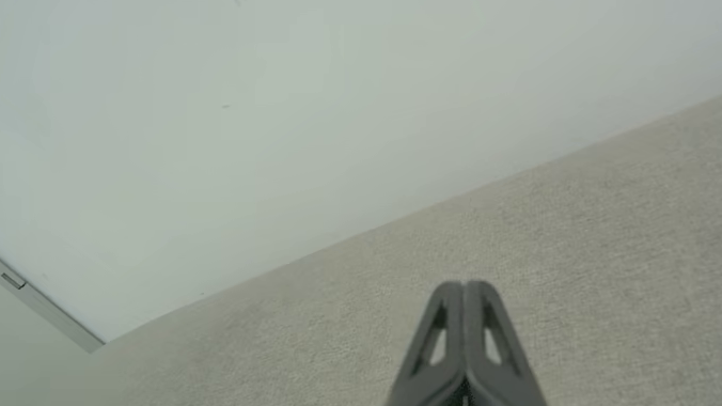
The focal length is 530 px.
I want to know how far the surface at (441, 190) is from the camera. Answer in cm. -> 69.0 cm
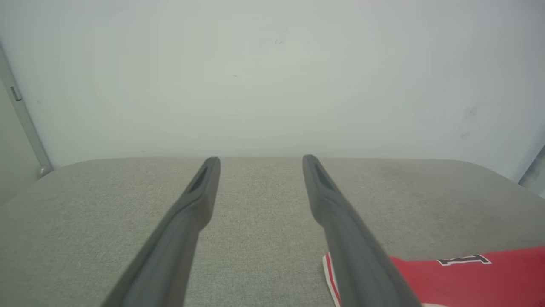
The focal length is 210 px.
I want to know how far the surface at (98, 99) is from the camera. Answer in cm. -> 54.5 cm
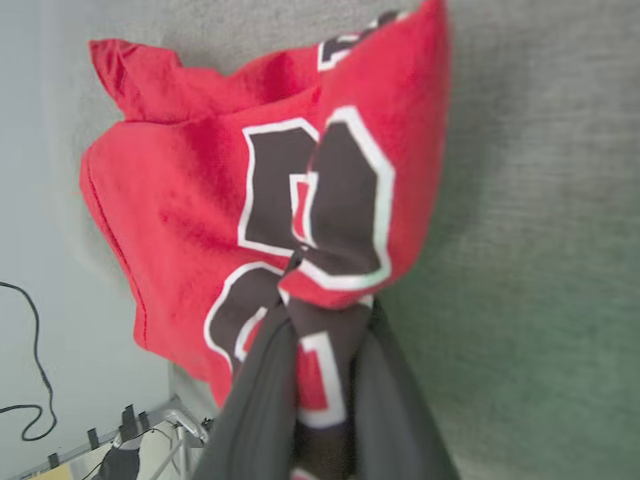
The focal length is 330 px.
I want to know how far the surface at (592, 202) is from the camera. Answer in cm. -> 7.7 cm
